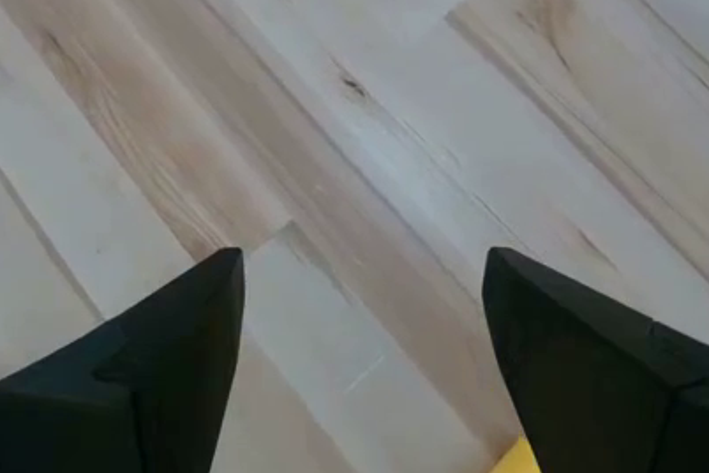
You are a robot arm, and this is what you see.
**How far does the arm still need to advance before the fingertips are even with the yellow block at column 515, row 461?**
5.7 cm from the fingertips.

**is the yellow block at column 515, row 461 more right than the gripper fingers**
yep

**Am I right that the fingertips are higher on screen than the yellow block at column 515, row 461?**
Yep.

